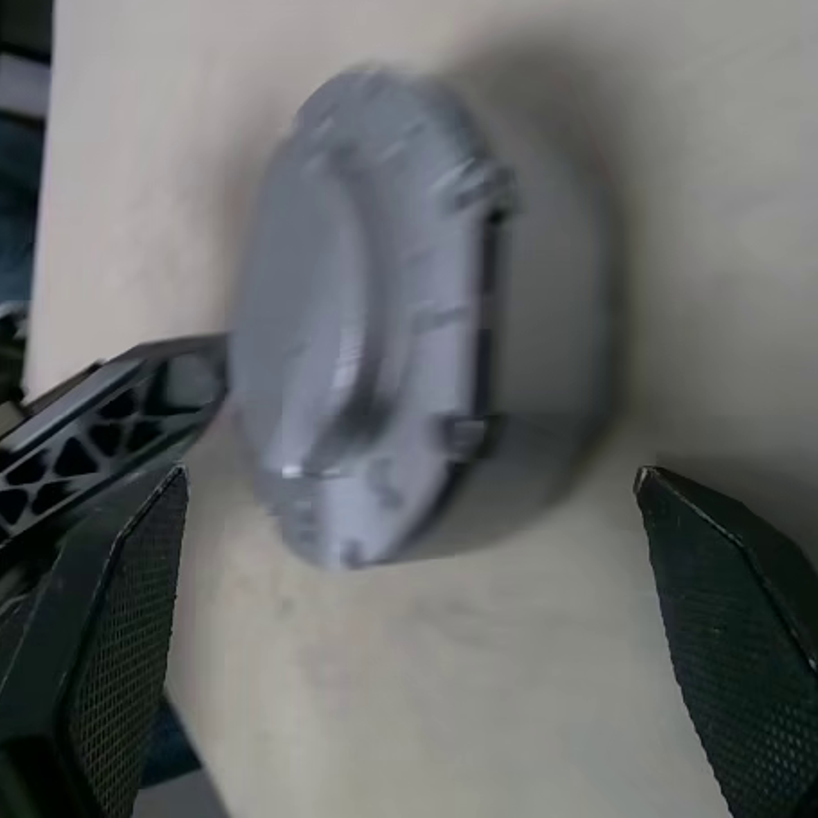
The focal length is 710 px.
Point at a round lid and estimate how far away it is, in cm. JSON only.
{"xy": [353, 355], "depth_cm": 9.0}
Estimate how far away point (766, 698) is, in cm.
6.9
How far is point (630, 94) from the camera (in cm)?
10.8
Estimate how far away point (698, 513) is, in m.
0.082
